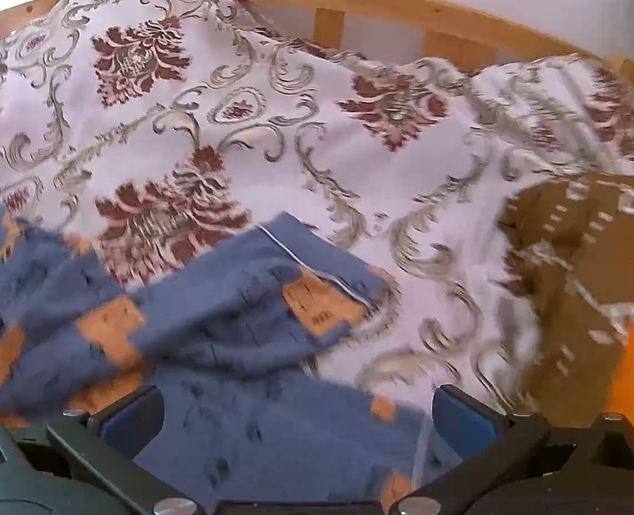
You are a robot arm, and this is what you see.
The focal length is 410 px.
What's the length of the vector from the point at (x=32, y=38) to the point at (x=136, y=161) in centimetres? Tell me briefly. My estimate is 35.6 cm.
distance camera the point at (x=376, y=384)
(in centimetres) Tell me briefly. 25.6 cm.
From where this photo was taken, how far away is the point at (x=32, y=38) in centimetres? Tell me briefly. Its depth is about 48.8 cm.
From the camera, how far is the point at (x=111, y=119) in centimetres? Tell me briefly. 48.1 cm.
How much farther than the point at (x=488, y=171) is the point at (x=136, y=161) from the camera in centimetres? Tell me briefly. Around 6.4 cm deeper.
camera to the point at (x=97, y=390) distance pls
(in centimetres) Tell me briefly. Close to 23.0 cm.
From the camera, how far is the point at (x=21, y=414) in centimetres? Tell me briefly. I'd estimate 21.0 cm.
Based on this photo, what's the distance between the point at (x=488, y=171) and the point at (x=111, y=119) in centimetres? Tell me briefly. The distance is about 45.8 cm.
